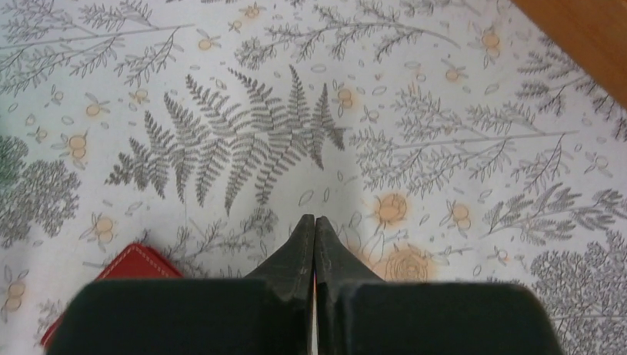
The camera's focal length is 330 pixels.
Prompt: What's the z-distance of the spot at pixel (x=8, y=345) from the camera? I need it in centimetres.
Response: 19.3

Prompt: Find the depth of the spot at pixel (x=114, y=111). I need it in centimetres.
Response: 22.6

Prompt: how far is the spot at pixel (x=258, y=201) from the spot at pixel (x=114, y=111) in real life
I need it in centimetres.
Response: 11.7

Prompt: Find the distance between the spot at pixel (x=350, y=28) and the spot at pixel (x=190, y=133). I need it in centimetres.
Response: 13.6

